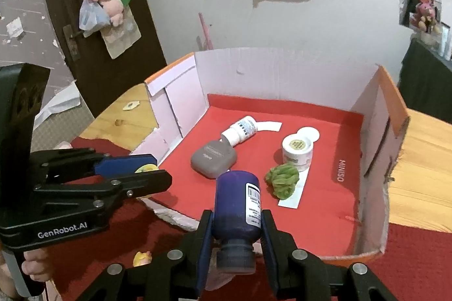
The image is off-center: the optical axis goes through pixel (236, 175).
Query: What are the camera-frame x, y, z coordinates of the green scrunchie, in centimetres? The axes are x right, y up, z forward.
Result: 4.8, -1.2, 19.7
